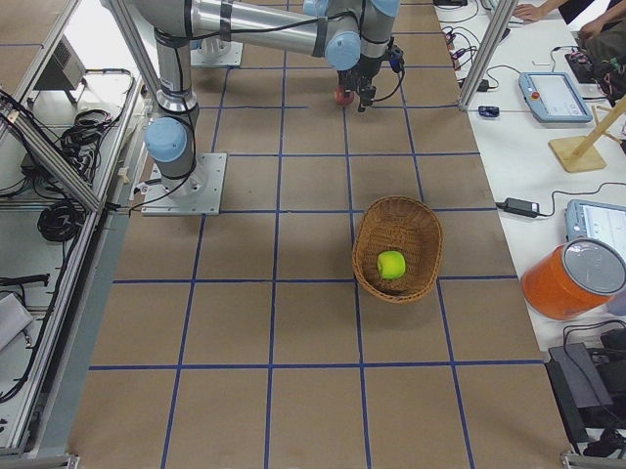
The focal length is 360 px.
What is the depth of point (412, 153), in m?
1.30
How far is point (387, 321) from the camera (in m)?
1.00
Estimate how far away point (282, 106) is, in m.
1.43
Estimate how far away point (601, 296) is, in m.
0.91
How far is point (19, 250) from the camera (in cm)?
185.5
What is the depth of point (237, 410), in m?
0.90
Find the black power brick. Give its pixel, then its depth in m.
(515, 206), 1.252 m
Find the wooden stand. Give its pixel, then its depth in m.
(583, 152), 1.363 m
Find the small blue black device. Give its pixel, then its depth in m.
(483, 110), 1.496 m
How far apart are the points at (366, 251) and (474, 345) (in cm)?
38.8
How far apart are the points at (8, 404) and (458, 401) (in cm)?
177.0
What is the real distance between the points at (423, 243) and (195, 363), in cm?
73.5
